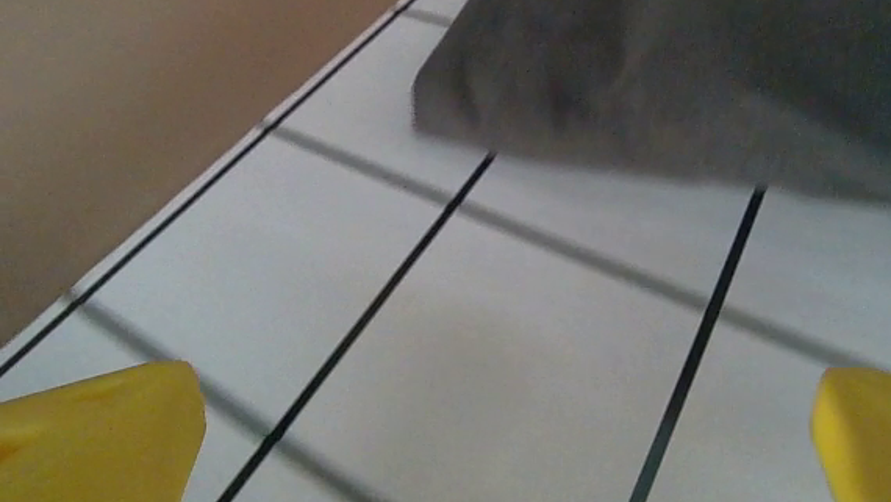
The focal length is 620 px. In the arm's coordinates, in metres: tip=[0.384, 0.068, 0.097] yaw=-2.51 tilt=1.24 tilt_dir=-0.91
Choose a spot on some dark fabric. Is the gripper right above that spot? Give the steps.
Dark fabric: at (793, 38)
Going straight down, the gripper lands: below the picture
Error right in the picture ≈ 0.099 m
Error up in the picture ≈ 0.143 m
Picture right, in the arm's axes = (cos(yaw), sin(yaw)) = (cos(-2.51), sin(-2.51)) = (-0.807, -0.590)
Picture up, in the arm's axes = (-sin(yaw), cos(yaw)) = (0.590, -0.807)
Move = error right · picture right + error up · picture up = 0.099 · (-0.807, -0.590) + 0.143 · (0.590, -0.807) = (0.004, -0.174) m
Target = tip + move = (0.384, 0.068) + (0.004, -0.174) = (0.388, -0.106) m
Length of the move = √(0.004² + (-0.174)²) = 0.174 m
Lined up (within 0.02 m)? 0.174 ≥ 0.02, so no
